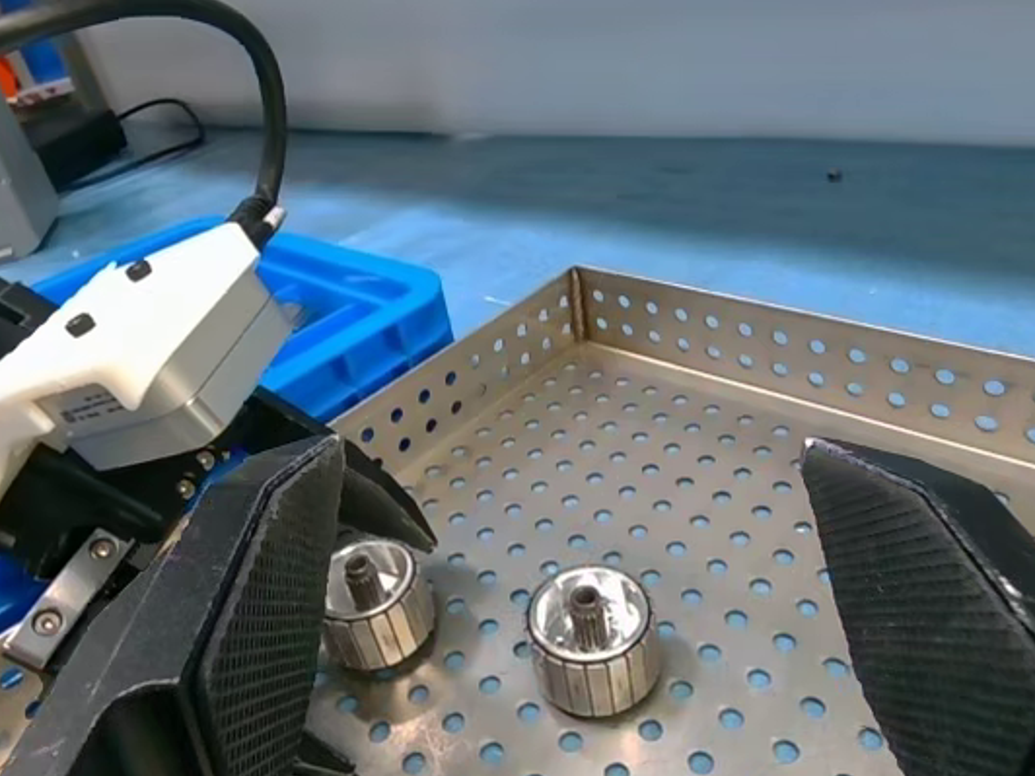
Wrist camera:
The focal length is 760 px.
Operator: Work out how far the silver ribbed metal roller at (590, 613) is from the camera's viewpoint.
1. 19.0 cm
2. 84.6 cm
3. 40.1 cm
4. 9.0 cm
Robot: 1. 19.0 cm
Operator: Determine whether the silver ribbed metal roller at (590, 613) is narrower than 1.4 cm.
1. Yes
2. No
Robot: 2. No
